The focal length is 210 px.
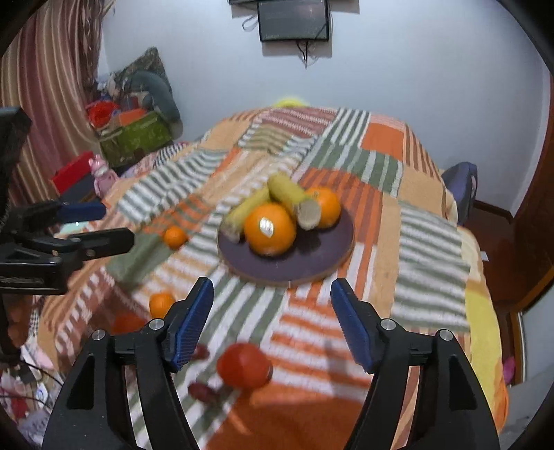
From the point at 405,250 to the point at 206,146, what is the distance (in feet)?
1.736

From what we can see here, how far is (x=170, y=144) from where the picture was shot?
1564mm

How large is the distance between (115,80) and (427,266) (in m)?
2.045

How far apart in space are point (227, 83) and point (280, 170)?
1.184 meters

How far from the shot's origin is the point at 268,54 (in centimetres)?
97.6

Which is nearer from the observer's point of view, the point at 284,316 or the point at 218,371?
the point at 218,371

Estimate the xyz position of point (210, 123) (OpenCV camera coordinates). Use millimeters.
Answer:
(-453, -792, 1408)

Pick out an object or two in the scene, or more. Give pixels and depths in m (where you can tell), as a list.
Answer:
- screen (295, 19)
- red tomato (244, 366): 0.144 m
- dark round plate (322, 255): 0.267 m

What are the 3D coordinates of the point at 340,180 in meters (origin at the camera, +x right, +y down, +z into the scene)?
(0.134, -0.096, 0.391)

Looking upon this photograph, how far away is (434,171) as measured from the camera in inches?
16.98

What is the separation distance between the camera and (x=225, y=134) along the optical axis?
21.46 inches

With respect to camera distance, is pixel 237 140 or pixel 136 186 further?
pixel 237 140

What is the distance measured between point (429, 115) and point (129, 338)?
154.7 cm

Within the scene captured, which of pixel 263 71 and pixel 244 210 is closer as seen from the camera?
pixel 244 210

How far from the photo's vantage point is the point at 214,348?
187 millimetres

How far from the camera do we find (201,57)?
104.8cm

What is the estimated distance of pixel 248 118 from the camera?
555 mm

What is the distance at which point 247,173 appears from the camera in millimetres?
444
